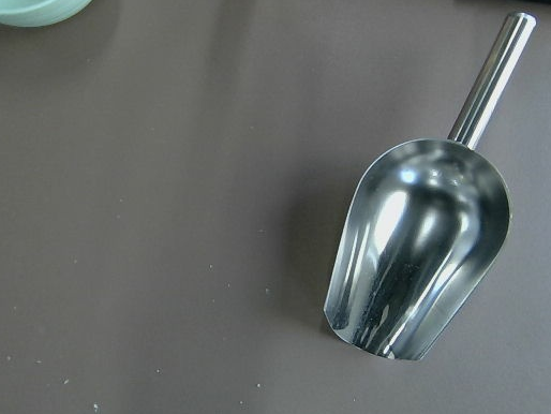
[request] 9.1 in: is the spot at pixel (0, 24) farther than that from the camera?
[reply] yep
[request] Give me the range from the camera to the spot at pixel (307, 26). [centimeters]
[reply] Roughly 38.1 cm from the viewpoint.
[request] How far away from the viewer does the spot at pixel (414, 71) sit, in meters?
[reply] Approximately 0.373 m.
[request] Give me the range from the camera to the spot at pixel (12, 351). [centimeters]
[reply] Roughly 34.7 cm from the viewpoint.
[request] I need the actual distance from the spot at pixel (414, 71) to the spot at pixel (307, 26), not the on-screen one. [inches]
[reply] Somewhere around 3.5 in.
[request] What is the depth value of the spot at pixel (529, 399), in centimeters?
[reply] It's 33.2 cm away.
